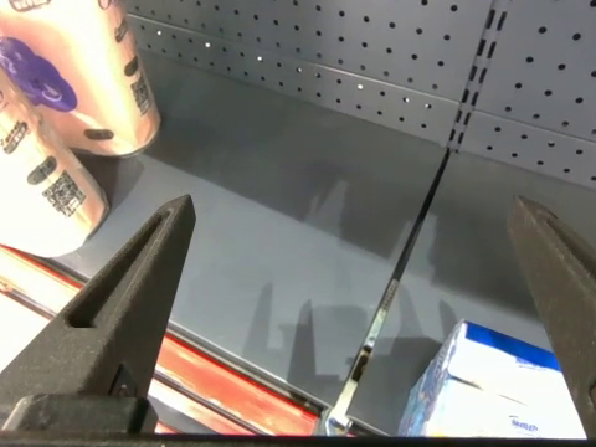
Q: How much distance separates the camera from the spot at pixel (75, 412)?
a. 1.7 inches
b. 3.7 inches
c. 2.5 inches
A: c
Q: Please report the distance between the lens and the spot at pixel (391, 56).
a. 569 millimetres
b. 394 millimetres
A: b
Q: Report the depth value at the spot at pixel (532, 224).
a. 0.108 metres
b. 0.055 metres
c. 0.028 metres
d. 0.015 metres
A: a
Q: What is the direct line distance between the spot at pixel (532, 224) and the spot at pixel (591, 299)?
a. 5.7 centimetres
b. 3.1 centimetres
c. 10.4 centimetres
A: b
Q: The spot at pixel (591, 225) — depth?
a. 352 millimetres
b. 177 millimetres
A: a
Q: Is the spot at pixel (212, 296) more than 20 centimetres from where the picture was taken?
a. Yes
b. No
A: a
